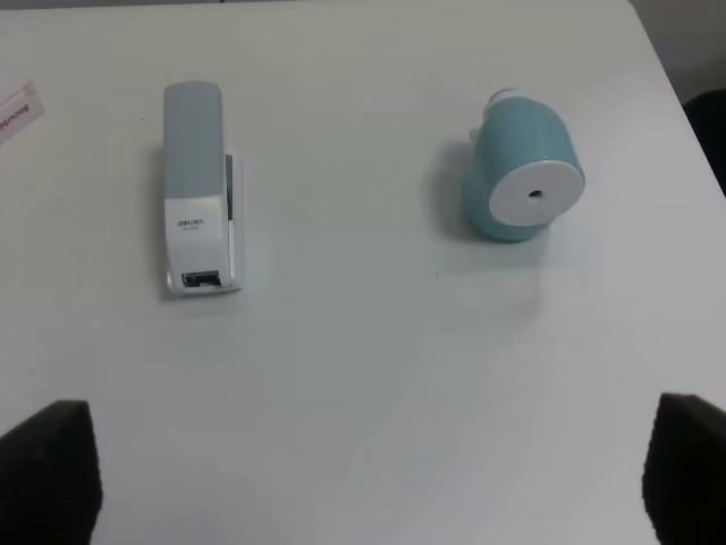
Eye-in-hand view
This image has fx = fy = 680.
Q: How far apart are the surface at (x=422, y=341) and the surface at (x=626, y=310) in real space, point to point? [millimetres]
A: 136 mm or so.
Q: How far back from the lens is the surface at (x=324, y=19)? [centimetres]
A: The camera is 63.6 cm from the surface at (x=324, y=19).
